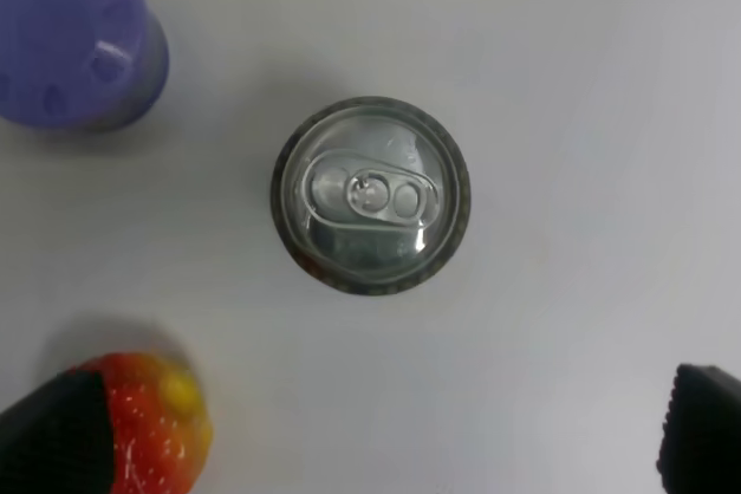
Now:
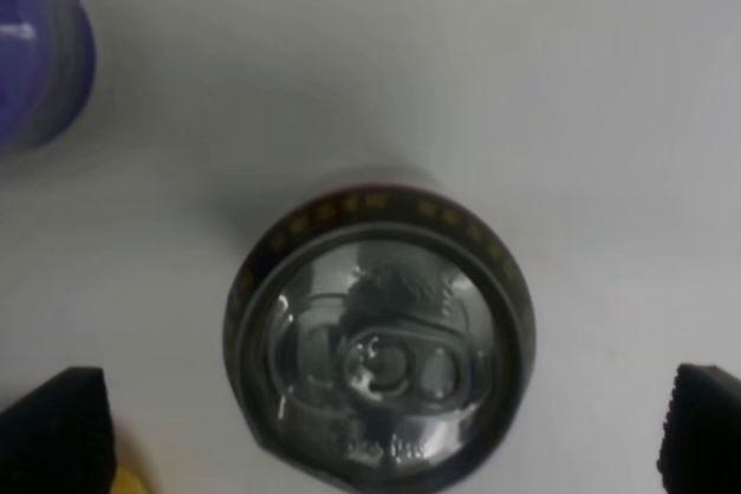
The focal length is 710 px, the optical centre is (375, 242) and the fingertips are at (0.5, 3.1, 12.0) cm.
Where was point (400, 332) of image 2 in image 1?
[381, 172]
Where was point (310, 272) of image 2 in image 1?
[328, 137]
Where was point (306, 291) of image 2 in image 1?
[326, 149]
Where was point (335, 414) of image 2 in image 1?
[341, 227]
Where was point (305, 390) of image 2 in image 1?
[323, 209]
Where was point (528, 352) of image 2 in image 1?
[465, 197]
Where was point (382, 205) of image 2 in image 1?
[371, 101]
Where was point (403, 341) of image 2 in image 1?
[384, 178]
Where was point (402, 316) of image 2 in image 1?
[383, 163]
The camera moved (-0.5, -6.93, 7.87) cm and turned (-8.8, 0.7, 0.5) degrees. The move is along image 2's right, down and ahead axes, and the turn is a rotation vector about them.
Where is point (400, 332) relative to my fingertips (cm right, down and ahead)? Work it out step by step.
In image 1: (381, 172)
Lens distortion: small
With the camera's turn undone = (381, 172) rotated by (8.8, -0.7, -0.5) degrees = (371, 59)
Parallax in y = 59 − 332 = -273 px
Pixels from centre = 59 − 242 = -183 px
Depth = (focal length × move down − pixels from centre × move ahead) / parallax = (710 × (-6.93) − (-183) × 7.87) / (-273) = (-4920.3 − (-1440.21)) / (-273) = -3480.09 / (-273) = 12.7 cm
Right of the camera = (x − centre x) × depth / focal length = (400 − 375) × 12.7 / 710 = 0.4 cm
Down from the camera = (y − centre y) × depth / focal length = (332 − 242) × 12.7 / 710 = 1.6 cm
From the fingertips = (right, down, depth) − fingertips = (0.4, 1.6, 12.7) − (0.5, 3.1, 12.0) = (-0.1, -1.5, 0.7) cm
Between the fingers? maybe
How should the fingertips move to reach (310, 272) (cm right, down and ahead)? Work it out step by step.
In image 1: (328, 137)
Lens distortion: small
With the camera's turn undone = (328, 137) rotated by (8.8, -0.7, -0.5) degrees = (316, 22)
Parallax in y = 22 − 272 = -250 px
Pixels from centre = 22 − 242 = -220 px
Depth = (focal length × move down − pixels from centre × move ahead) / parallax = (710 × (-6.93) − (-220) × 7.87) / (-250) = (-4920.3 − (-1731.4)) / (-250) = -3188.9 / (-250) = 12.8 cm
Right of the camera = (x − centre x) × depth / focal length = (310 − 375) × 12.8 / 710 = -1.2 cm
Down from the camera = (y − centre y) × depth / focal length = (272 − 242) × 12.8 / 710 = 0.5 cm
From the fingertips = (right, down, depth) − fingertips = (-1.2, 0.5, 12.8) − (0.5, 3.1, 12.0) = (-1.7, -2.6, 0.8) cm
Between the fingers? no
